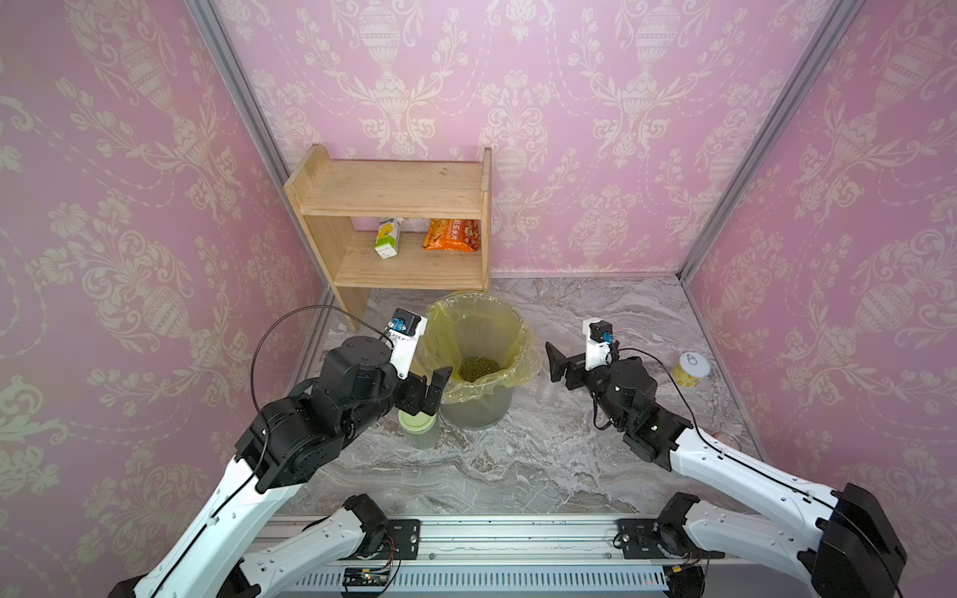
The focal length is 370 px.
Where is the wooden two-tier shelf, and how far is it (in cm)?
(347, 258), 97.9 cm
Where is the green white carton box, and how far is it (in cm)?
(387, 244), 94.2 cm
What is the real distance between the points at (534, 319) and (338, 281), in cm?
55.9
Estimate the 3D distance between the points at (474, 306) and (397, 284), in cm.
22.1
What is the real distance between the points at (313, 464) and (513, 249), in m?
0.905
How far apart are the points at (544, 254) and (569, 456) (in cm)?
61.9
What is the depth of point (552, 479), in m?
0.831
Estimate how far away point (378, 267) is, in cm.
96.3
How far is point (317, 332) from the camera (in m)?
1.133
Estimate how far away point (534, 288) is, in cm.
120.0
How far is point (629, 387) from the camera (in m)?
0.559
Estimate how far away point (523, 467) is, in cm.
84.8
